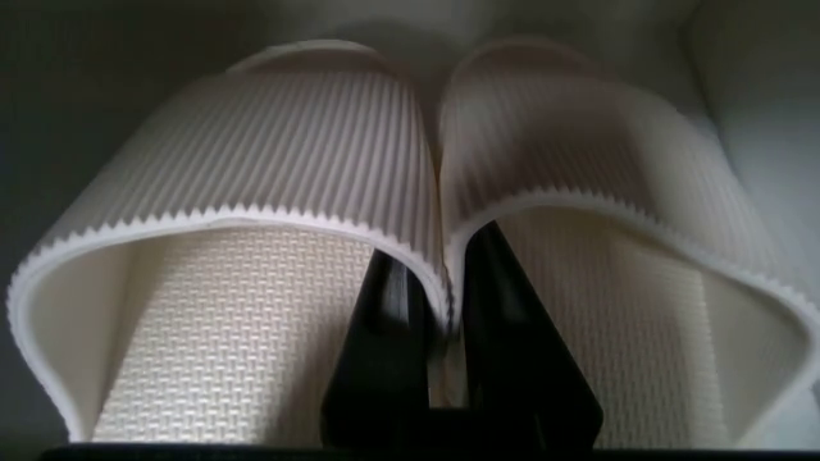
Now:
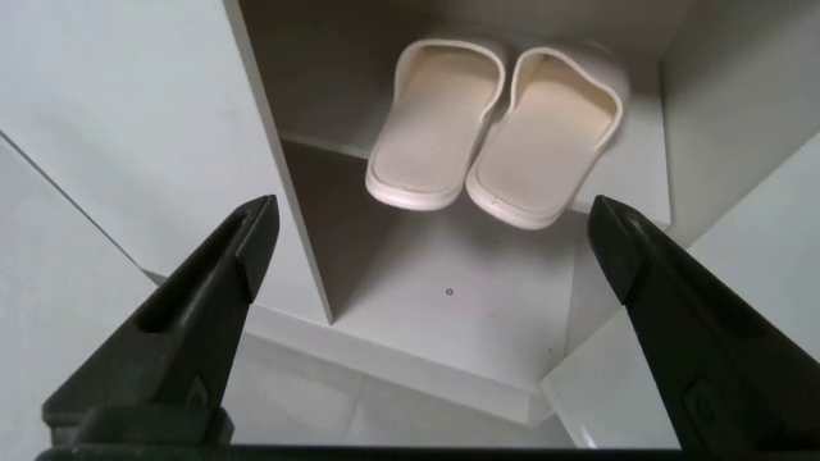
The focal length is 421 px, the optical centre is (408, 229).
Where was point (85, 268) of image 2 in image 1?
out of view
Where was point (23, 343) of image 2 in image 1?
out of view
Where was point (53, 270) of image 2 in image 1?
out of view
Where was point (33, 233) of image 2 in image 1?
out of view
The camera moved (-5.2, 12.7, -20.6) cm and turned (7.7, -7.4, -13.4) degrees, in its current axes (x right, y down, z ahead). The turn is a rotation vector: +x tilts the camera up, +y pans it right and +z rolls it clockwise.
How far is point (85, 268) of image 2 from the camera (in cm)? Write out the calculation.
Same point in image 1: out of view, so can't triangulate
Depth ≈ 61.6 cm
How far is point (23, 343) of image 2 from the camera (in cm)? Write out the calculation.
Same point in image 1: out of view, so can't triangulate
Depth ≈ 55.2 cm
